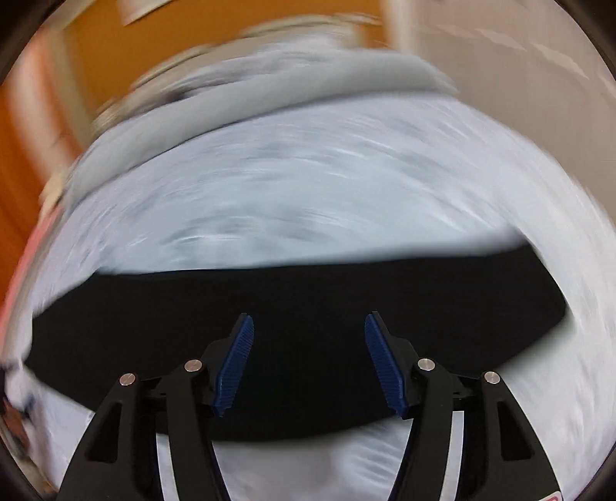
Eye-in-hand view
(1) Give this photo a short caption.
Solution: Gripper above black cloth on a bed
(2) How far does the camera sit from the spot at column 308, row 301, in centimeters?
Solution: approx. 21.7 cm
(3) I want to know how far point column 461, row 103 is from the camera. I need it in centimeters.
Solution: approx. 53.3 cm
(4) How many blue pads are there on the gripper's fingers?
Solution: There are two blue pads, one on each finger.
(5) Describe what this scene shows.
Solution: A black gripper with blue pads is held over a bed with pale, whitish bedding, and a long piece of black fabric lies across it. A grey roll of bedding sits along the far side, with orange-brown surfaces behind it. The picture is rather blurry.
